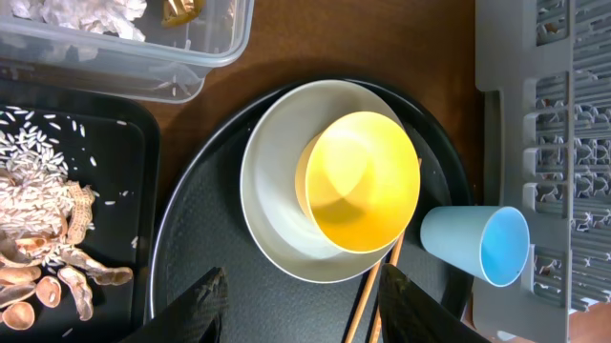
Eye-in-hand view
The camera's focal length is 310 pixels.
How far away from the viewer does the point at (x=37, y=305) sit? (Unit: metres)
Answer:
I'd estimate 0.207 metres.
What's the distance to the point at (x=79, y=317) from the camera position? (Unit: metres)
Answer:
0.218 metres from the camera.
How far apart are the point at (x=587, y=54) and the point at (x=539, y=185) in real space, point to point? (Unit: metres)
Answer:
I'd say 0.279 metres.
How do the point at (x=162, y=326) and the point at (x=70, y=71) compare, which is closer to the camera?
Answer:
The point at (x=162, y=326).
